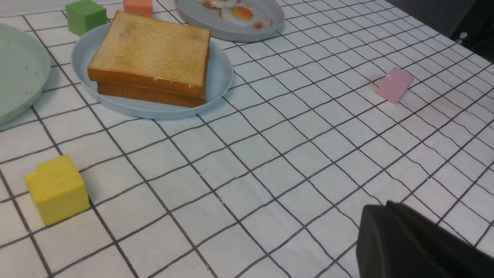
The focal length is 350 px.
If a reach ended at the yellow block seen at 55,182 instead of the pink block seen at 398,79, which way must the arm go to fix it, left or right?
right
If you extend the line from the yellow block seen at 55,182 through the pink block seen at 398,79 beyond the pink block seen at 398,79, does it keep heading left or right horizontally?
right
If a torch held at the camera lights two identical objects, which ends up lit more strongly, the fried egg seen at 242,16 or the yellow block seen at 55,182?
the yellow block
